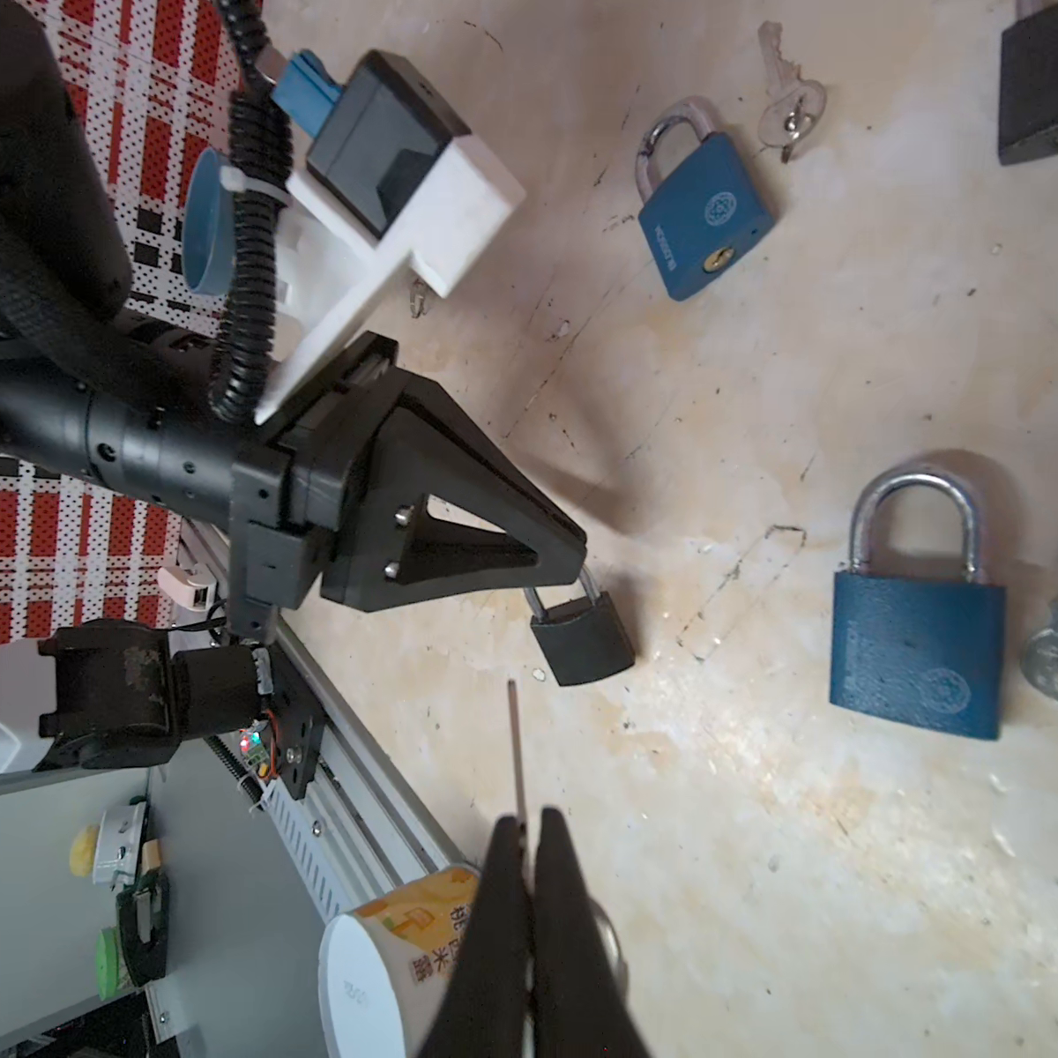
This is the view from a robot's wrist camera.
length the padlock at 917,633 please
Measure in meters. Answer in a sentence.
=> The estimate for the length of the padlock at 917,633 is 0.062 metres.
Which has the larger depth value, the small key at 793,112 or the padlock at 917,633? Answer in a sentence.
=> Comparing how far the small key at 793,112 and the padlock at 917,633 are from the camera, the farther is the small key.
